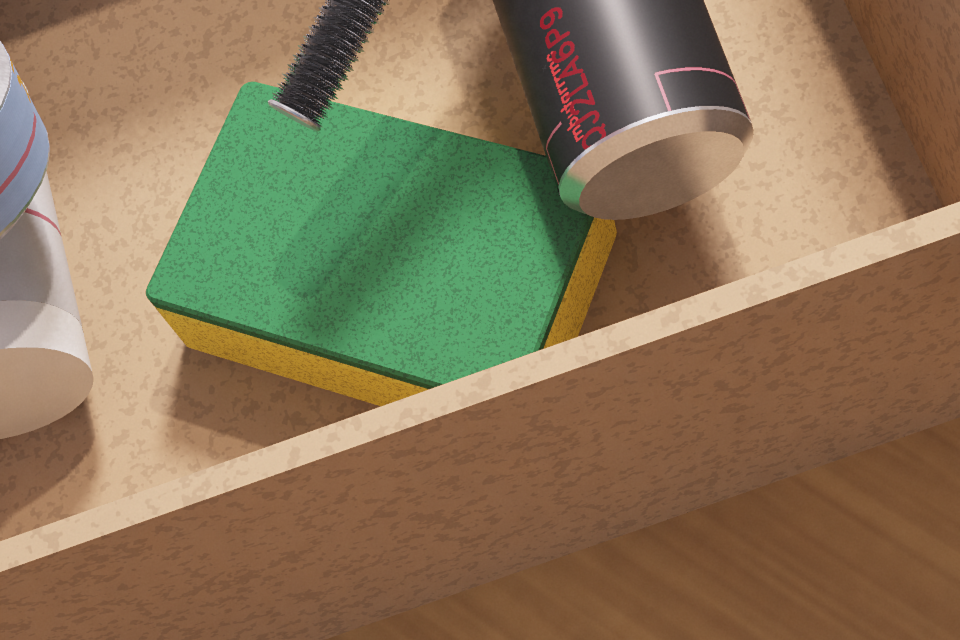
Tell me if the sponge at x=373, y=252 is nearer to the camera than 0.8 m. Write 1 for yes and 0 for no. 1
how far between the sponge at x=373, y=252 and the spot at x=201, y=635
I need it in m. 0.114
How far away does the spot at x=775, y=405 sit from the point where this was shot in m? 0.456
